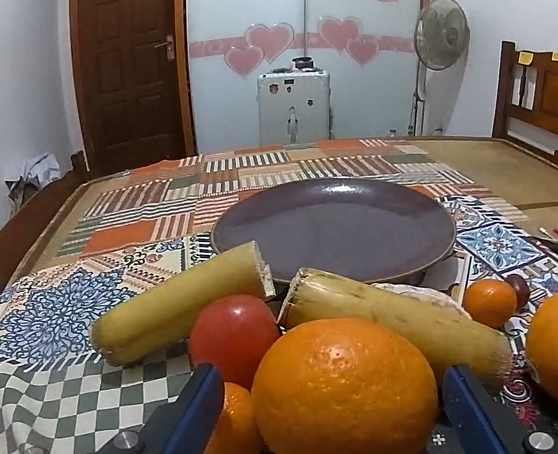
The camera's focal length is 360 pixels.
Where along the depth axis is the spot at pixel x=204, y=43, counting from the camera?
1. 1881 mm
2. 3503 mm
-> 1
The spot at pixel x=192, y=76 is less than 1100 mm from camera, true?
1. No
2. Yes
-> 1
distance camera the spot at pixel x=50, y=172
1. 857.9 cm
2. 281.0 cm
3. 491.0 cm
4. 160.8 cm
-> 4
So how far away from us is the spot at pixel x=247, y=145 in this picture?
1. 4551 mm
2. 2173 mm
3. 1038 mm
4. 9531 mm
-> 2
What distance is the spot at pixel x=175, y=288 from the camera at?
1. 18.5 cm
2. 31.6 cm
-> 1
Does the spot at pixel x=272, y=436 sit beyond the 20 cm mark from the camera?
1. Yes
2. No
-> 2
